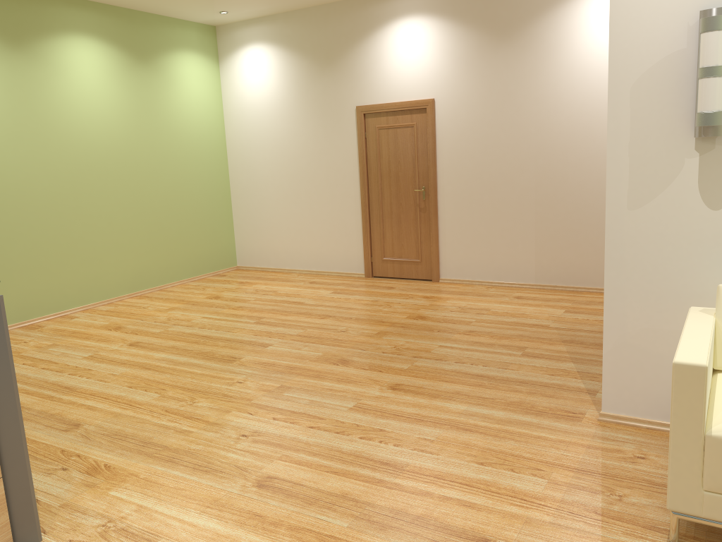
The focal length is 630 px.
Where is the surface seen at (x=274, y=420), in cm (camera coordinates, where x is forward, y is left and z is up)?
(377, 52, -90)

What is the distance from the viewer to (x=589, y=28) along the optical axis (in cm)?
611

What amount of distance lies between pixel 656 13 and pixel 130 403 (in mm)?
3822

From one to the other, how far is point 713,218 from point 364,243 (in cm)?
509

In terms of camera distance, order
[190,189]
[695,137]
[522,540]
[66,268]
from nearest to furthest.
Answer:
[522,540] → [695,137] → [66,268] → [190,189]

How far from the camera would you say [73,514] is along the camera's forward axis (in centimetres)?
286

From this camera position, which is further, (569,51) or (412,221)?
(412,221)

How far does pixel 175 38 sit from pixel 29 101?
2.24 metres

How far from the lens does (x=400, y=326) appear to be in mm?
5655

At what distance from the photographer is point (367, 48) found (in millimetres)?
7375

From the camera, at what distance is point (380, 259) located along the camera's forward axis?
308 inches

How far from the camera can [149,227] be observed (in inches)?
303

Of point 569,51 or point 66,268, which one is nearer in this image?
point 569,51

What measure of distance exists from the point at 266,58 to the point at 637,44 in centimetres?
591

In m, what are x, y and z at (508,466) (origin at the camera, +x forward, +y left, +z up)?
(3.08, -0.73, -0.96)

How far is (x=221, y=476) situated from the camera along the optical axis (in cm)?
313

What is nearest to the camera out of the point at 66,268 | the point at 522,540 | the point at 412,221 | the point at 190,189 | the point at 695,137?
the point at 522,540

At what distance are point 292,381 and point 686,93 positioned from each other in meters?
2.97

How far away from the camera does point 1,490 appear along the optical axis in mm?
2529

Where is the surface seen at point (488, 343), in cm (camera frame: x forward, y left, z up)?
(503, -103, -58)

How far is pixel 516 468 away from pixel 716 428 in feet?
3.33

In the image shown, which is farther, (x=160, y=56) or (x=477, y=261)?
(x=160, y=56)

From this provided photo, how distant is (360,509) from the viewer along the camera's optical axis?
278cm
